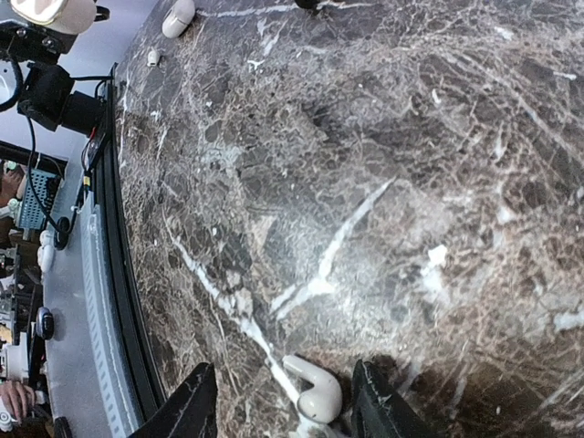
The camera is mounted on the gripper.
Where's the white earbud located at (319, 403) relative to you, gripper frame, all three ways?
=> Right by 1.2cm / down by 0.8cm / back by 0.6cm.
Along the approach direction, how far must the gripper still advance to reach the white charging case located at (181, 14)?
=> Around 27.5cm.
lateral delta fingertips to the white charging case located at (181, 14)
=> Left by 10.9cm.
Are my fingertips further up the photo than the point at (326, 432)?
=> Yes.
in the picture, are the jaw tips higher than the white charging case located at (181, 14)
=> No.
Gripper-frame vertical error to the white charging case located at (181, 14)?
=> Up by 16.7cm.
